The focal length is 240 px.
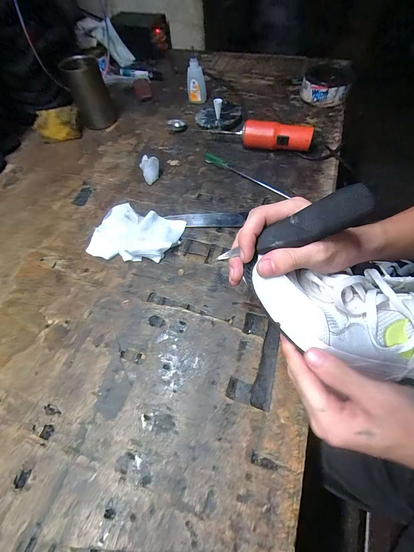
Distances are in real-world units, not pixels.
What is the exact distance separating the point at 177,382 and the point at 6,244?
36.4 centimetres

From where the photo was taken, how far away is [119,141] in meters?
0.536

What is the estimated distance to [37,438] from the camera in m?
0.252

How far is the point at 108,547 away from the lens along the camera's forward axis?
0.680ft

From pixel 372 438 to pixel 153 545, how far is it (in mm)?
203

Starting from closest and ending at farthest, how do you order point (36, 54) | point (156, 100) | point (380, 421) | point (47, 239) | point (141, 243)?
point (380, 421) → point (141, 243) → point (47, 239) → point (36, 54) → point (156, 100)

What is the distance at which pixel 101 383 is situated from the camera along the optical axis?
10.85 inches

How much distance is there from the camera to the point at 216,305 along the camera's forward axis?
31.9 centimetres

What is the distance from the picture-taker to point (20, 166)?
1.671ft

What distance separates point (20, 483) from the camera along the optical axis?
0.233m

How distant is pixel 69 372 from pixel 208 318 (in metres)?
0.177

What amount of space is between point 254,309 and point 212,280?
0.231 ft

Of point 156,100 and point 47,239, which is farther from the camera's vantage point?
point 156,100

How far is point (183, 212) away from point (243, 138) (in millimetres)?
205

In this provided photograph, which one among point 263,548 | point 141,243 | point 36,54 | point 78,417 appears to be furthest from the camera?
point 36,54

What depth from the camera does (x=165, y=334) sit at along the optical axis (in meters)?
0.302

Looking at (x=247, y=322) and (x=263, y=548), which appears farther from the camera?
(x=247, y=322)

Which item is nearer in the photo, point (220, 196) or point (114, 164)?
point (220, 196)

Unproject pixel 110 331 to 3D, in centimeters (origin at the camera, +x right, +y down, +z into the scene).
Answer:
(-12.4, 7.2, 30.8)

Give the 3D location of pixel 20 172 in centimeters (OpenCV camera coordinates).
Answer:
(-39.1, -21.7, 50.2)

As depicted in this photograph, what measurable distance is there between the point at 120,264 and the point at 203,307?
144 millimetres

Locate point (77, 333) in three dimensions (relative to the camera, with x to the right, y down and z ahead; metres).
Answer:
(-0.166, 0.073, 0.308)

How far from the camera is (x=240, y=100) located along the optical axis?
0.588m
